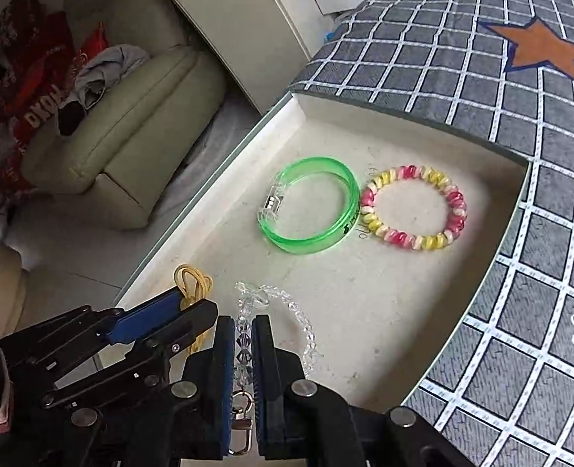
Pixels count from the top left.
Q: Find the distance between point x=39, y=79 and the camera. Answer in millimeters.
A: The camera sees point x=39, y=79 at a depth of 1296 mm.
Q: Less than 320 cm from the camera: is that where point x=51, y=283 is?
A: Yep
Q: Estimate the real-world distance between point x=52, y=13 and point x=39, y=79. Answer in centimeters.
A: The estimated distance from point x=39, y=79 to point x=52, y=13 is 52.3 cm.
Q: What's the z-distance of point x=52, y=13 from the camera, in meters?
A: Point x=52, y=13 lies at roughly 1.287 m from the camera.
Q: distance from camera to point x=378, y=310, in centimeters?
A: From the viewpoint of this photo, point x=378, y=310 is 18.2 cm away.
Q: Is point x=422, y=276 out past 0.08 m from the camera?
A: Yep
